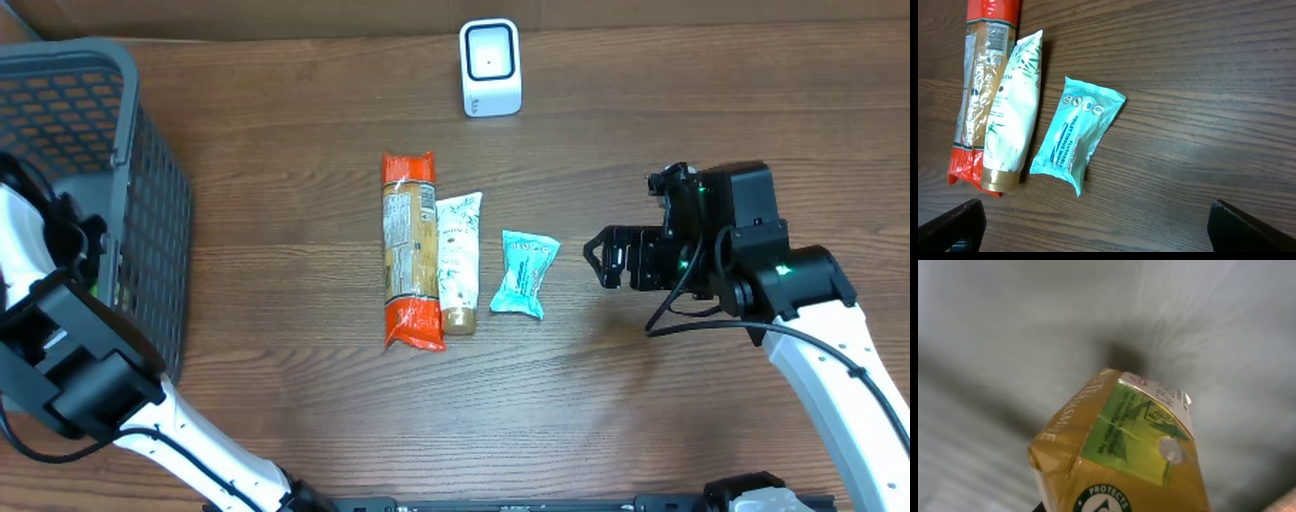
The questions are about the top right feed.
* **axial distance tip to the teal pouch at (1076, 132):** 0.17m
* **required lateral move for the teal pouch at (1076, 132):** left
